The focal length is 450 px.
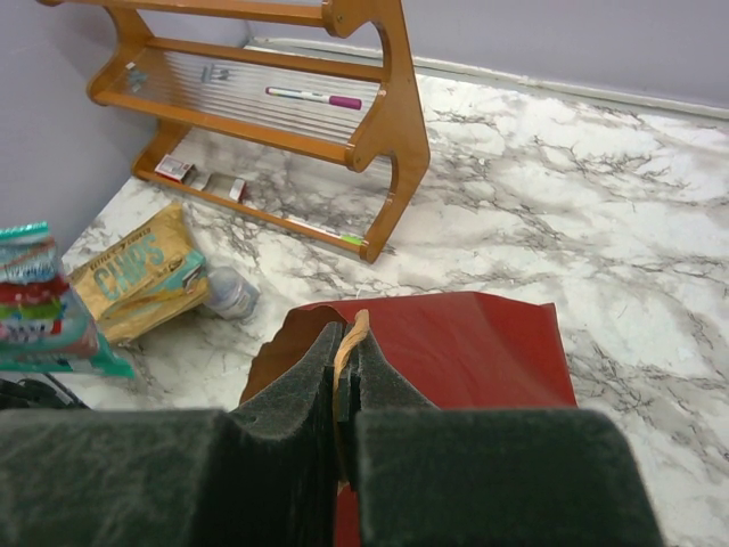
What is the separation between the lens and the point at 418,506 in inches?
1.20

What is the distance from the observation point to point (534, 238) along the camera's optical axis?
55.4 centimetres

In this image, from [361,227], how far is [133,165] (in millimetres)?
436

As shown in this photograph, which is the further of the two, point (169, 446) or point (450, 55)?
point (450, 55)

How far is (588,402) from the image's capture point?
45.4 centimetres

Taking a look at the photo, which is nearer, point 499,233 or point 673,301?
point 673,301

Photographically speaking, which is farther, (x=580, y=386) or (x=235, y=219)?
(x=235, y=219)

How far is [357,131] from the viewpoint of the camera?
1.555 feet

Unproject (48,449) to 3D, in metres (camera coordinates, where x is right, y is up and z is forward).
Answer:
(-0.023, -0.013, 0.033)

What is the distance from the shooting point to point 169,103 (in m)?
0.626

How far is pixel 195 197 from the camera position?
2.458 feet

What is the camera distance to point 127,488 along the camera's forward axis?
1.22 inches

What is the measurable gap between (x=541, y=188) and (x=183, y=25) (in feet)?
2.348

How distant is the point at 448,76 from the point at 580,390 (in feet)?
1.736

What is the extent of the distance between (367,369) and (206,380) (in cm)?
53.5

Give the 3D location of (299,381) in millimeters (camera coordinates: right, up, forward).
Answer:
(-14, -22, 94)

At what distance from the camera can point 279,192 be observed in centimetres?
70.4

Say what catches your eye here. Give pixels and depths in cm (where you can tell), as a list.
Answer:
- small clear round container [228,292]
- bag [455,341]
- tan packet [137,271]: 65.3 cm
